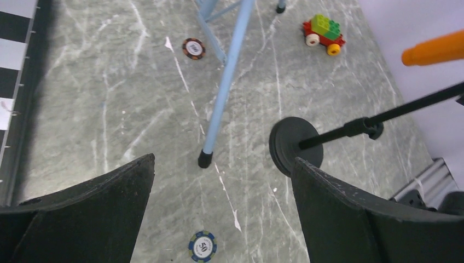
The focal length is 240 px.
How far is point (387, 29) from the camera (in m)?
0.67
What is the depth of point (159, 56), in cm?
36.8
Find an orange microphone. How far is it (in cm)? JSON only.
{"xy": [442, 49], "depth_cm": 27.5}
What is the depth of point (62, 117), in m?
0.29
